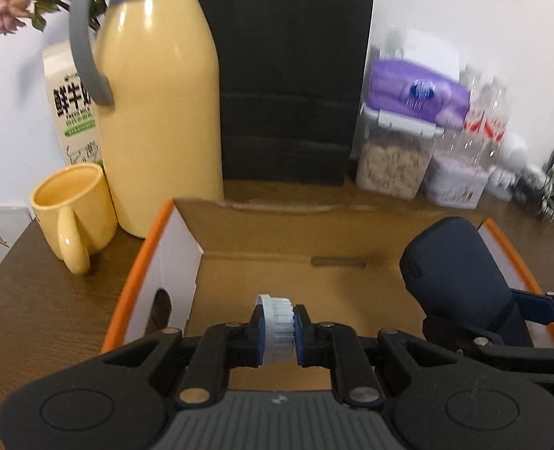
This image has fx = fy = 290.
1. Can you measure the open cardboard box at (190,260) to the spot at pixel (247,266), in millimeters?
56 millimeters
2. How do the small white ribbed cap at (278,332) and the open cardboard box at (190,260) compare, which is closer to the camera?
The small white ribbed cap
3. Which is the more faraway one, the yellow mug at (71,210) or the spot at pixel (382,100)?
The spot at pixel (382,100)
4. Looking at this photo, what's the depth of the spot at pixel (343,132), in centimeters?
37.1 centimeters
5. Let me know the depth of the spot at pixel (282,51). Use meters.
0.314 meters
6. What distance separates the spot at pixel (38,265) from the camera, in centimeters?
25.6 centimeters
